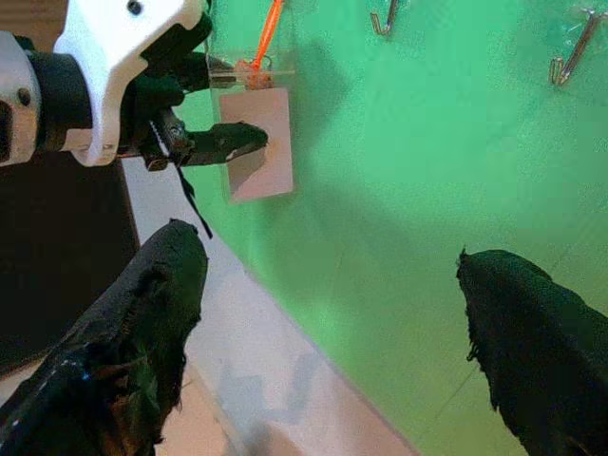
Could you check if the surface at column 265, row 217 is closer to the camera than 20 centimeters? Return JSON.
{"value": false}
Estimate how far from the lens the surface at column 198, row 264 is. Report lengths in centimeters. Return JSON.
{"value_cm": 9.1}
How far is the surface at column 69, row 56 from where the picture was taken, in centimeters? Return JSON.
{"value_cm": 18.4}
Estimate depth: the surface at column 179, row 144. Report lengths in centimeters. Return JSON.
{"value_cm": 21.2}
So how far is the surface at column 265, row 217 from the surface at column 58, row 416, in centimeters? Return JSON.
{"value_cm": 30.8}
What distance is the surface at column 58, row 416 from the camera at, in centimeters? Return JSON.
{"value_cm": 5.3}
